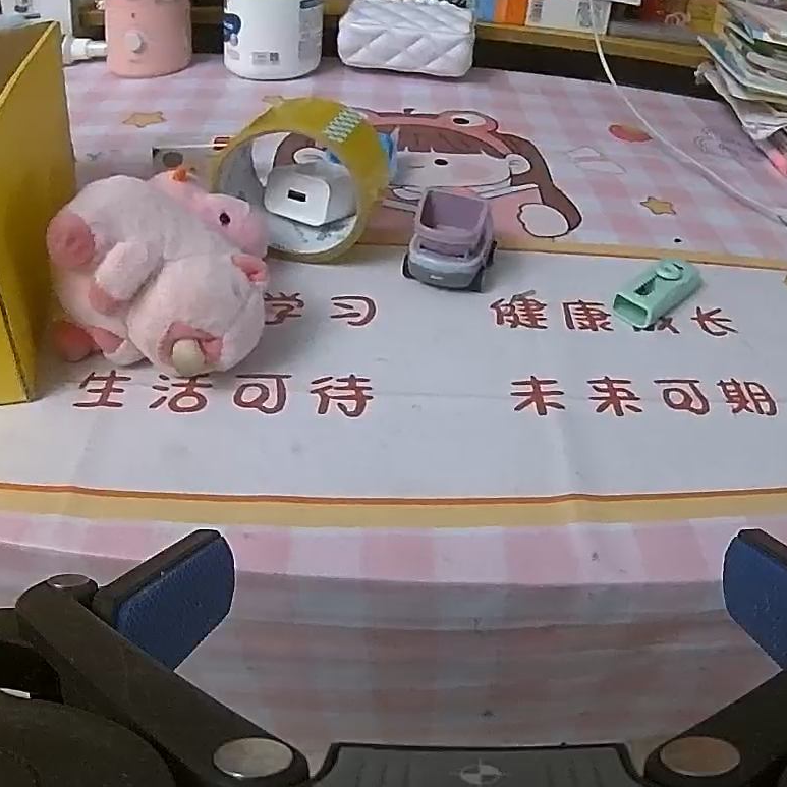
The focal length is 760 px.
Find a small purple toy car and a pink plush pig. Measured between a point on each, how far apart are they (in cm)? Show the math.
Small purple toy car: at (450, 247), depth ~ 38.7 cm
Pink plush pig: at (155, 281), depth ~ 29.4 cm
Gap in the image plane ~ 12.2 cm
Depth gap = 38.7 - 29.4 = 9.3 cm
Distance = sqrt(gap in the image plane**2 + depth gap**2) = sqrt(12.2**2 + 9.3**2) = 15.3 cm
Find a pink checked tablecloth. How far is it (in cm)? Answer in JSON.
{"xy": [460, 546], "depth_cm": 27.5}
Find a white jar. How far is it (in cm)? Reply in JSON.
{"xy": [272, 21], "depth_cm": 59.6}
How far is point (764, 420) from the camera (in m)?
0.350
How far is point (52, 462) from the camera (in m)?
0.274
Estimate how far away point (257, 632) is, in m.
0.266
